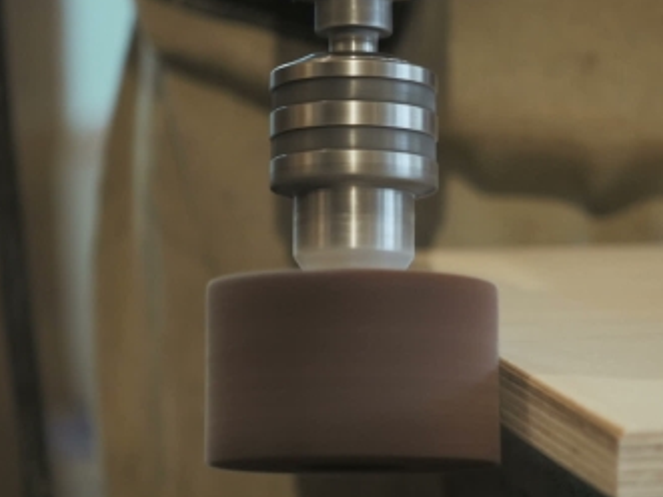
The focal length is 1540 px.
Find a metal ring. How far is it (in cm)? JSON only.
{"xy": [353, 171], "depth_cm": 40.8}
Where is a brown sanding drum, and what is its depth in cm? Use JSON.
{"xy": [351, 371], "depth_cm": 38.5}
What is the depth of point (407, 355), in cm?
38.8
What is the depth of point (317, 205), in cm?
42.2
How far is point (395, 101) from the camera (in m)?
0.411
